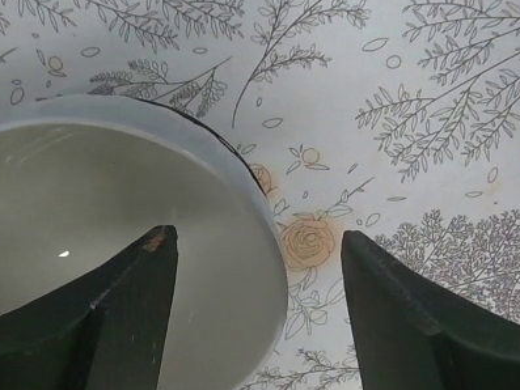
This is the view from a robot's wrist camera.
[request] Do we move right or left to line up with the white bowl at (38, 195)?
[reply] left
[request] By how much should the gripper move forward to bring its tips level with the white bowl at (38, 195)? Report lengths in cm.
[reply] 1.3 cm
